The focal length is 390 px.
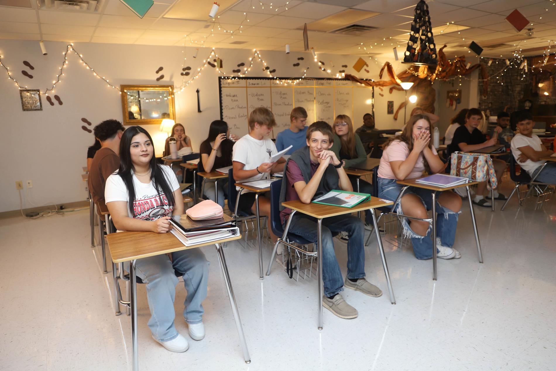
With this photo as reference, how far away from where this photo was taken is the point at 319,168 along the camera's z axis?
2416 mm

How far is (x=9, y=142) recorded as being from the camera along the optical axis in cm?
529

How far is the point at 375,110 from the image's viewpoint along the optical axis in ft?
28.4

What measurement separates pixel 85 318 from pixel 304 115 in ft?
9.51

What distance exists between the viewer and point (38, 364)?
200 centimetres

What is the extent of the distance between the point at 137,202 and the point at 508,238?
3.31 metres

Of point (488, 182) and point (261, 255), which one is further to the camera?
point (488, 182)

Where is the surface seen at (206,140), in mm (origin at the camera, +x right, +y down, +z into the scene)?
(-754, -475, 4117)

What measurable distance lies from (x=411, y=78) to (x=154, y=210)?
7.70 meters

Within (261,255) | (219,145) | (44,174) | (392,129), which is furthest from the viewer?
(392,129)

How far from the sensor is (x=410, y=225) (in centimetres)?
316

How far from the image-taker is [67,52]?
5.44 metres

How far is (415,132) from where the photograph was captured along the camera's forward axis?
3123mm

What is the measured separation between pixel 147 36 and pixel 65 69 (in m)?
1.24

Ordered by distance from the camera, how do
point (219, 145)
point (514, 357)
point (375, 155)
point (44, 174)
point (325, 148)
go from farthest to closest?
point (375, 155), point (44, 174), point (219, 145), point (325, 148), point (514, 357)

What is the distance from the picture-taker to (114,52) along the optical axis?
5758mm

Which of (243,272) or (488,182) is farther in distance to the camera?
(488,182)

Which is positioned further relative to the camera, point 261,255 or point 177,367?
point 261,255

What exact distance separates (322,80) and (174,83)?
3001 millimetres

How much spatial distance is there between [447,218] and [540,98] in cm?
811

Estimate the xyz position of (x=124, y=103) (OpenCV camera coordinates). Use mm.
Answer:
(-2310, -1233, 5867)

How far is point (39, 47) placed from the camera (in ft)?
17.4

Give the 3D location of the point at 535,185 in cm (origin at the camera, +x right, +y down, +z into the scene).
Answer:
(303, 1, 456)
